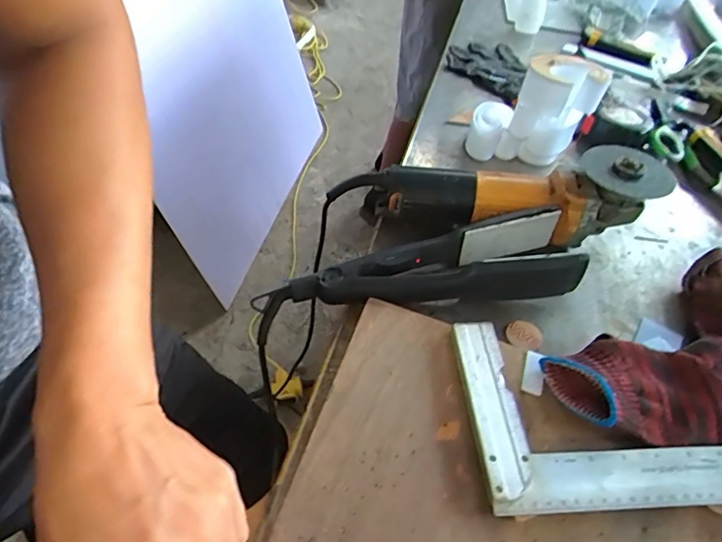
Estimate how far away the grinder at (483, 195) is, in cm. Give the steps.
Edge pixels: (324, 204), (670, 169)
True size ≈ 36.1 cm
Apparent size = √((670 − 324)² + (204 − 169)²) = 348 px
Focal length ≈ 500 px
Distance = focal length × true size ÷ apparent size = 500 × 36.1 ÷ 348 = 51.9 cm
